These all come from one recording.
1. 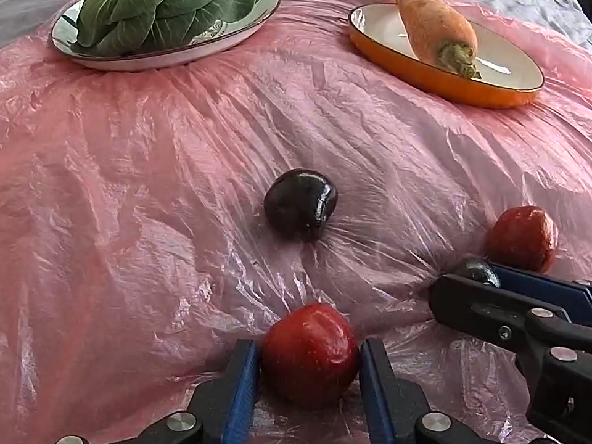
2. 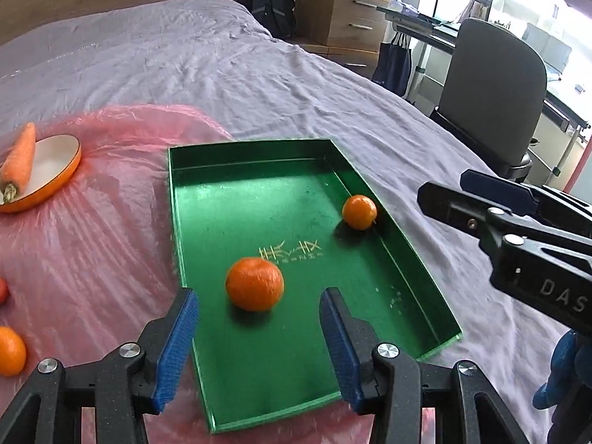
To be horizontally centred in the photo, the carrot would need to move right.
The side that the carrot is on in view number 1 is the right.
